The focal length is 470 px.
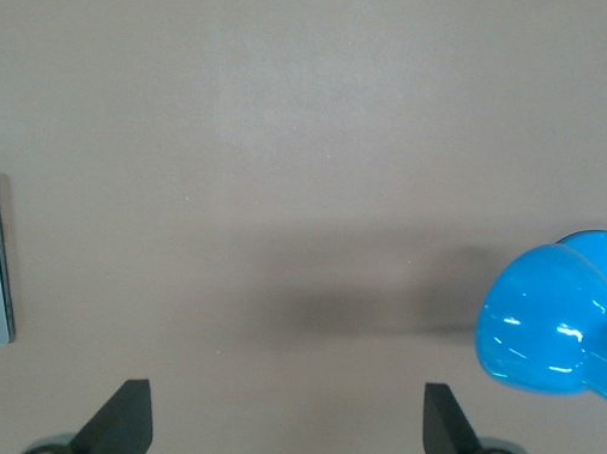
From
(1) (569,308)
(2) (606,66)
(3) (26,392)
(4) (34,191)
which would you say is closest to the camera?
(1) (569,308)

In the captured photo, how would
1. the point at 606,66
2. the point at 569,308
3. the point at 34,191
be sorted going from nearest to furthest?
the point at 569,308 < the point at 606,66 < the point at 34,191

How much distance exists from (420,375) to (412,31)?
0.40 meters

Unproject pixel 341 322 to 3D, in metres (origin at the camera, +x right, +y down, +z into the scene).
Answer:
(0.046, 0.115, 0.557)

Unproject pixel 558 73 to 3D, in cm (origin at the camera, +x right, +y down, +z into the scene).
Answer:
(27.9, -16.8, 49.3)

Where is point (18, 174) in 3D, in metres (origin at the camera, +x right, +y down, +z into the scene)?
(-0.333, -0.062, 0.554)

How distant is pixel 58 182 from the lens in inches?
21.74

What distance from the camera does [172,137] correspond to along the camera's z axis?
1.752 ft

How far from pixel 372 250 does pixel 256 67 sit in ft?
0.80

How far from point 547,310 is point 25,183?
56.1 centimetres

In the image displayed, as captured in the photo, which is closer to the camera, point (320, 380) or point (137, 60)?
point (137, 60)

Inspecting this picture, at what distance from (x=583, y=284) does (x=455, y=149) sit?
24.1cm

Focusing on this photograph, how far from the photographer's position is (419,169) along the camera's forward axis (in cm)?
52.1

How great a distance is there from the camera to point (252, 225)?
0.55 m

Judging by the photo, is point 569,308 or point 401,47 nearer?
point 569,308

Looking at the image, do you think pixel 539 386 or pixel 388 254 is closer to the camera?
pixel 539 386

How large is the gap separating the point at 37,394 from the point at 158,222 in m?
0.28

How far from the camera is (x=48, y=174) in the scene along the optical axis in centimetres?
55.1

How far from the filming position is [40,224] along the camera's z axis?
1.845 ft

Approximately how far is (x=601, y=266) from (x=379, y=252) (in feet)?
0.83

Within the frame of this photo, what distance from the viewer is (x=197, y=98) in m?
0.53

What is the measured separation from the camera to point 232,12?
1.662ft

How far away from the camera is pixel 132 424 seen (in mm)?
138
